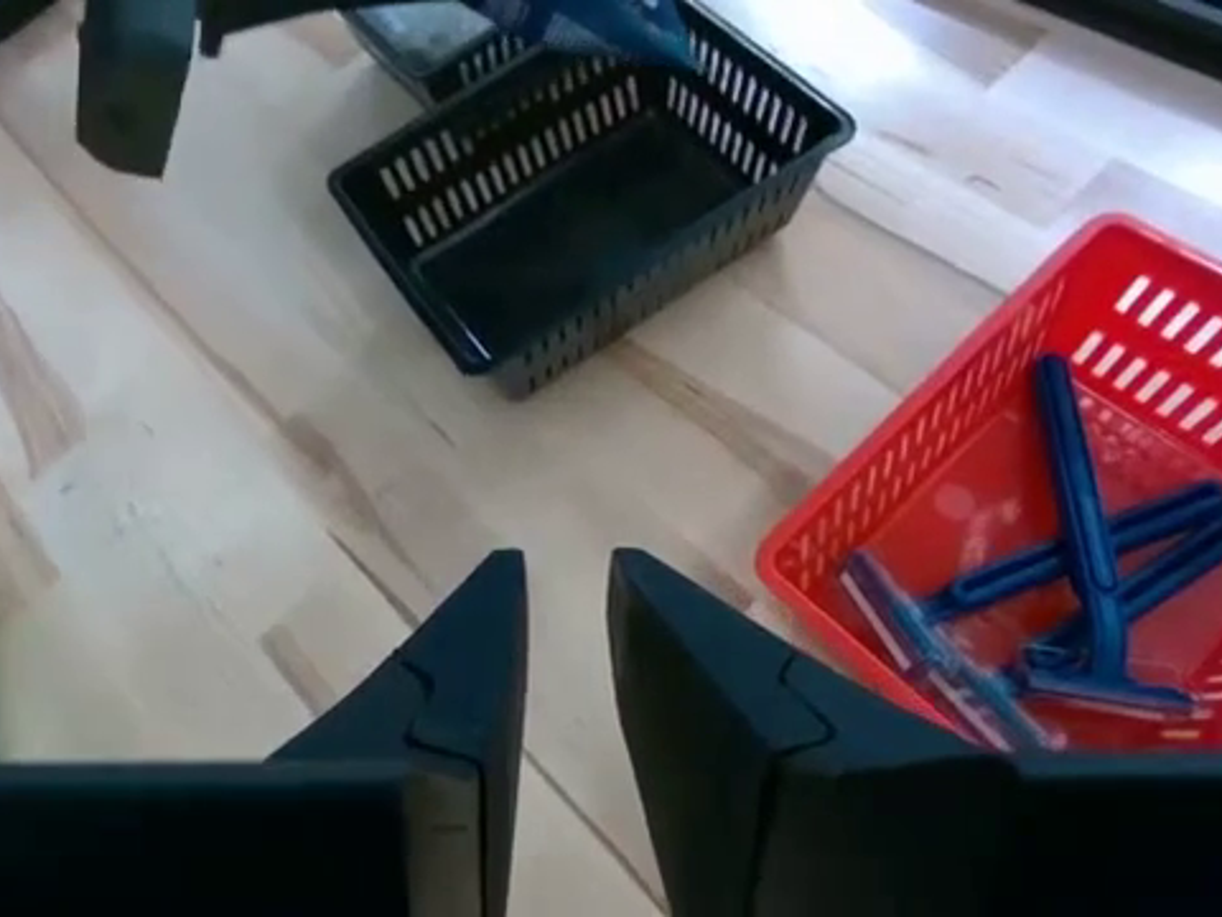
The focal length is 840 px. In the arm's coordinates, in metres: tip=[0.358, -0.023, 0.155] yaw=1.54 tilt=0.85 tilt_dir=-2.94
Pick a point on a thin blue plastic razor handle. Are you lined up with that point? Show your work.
Thin blue plastic razor handle: pixel (1172, 513)
Going straight down, the gripper lands at: (677, 750)
Error right in the picture ≈ 0.148 m
Error up in the picture ≈ 0.061 m
Picture right, in the arm's axes = (cos(yaw), sin(yaw)) = (cos(1.54), sin(1.54)) = (0.031, 1.000)
Picture up, in the arm's axes = (-sin(yaw), cos(yaw)) = (-1.000, 0.031)
Move = error right * picture right + error up * picture up = 0.148 * (0.031, 1.000) + 0.061 * (-1.000, 0.031) = (-0.056, 0.150) m
Target = tip + move = (0.358, -0.023) + (-0.056, 0.150) = (0.302, 0.127) m
Length of the move = sqrt((-0.056)^2 + 0.150^2) = 0.160 m
Lined up (within 0.02 m)? 0.160 >= 0.02, so no
